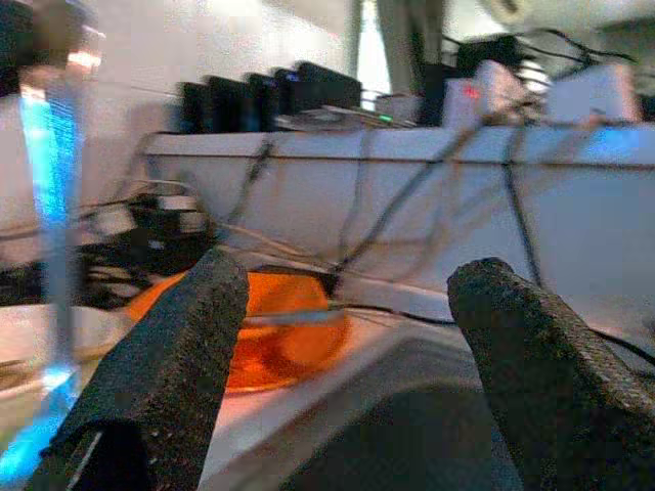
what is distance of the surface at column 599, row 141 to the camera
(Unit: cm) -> 34.9 centimeters
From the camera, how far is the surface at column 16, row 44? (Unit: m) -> 0.115 meters
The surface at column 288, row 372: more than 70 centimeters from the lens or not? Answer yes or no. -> no
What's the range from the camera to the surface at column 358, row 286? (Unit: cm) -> 53.5 centimeters
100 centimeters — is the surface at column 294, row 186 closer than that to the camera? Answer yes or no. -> yes
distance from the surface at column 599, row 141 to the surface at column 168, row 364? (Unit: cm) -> 39.9 centimeters
